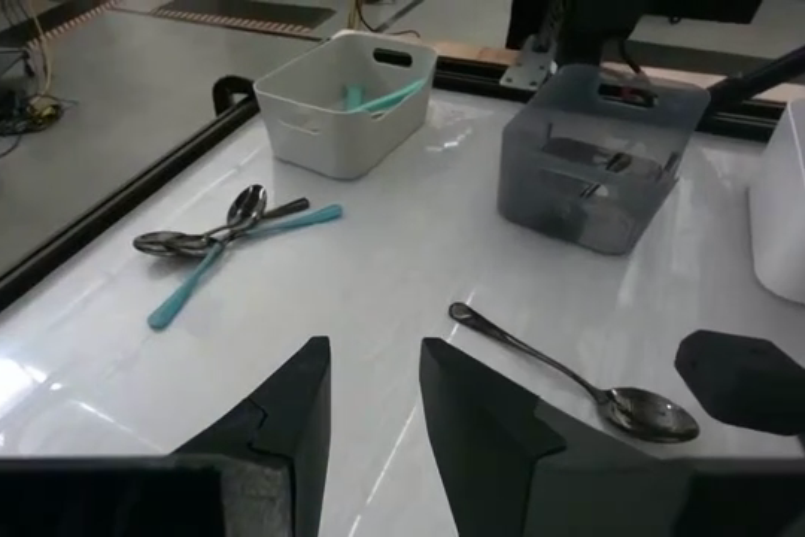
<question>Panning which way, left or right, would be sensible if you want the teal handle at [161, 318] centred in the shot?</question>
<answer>left</answer>
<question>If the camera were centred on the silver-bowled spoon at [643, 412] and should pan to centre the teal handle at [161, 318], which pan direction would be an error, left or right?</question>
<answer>right</answer>
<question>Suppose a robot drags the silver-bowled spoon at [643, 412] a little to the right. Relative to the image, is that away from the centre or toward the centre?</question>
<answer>away from the centre</answer>
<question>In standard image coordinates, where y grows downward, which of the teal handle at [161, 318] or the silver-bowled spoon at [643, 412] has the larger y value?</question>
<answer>the silver-bowled spoon</answer>
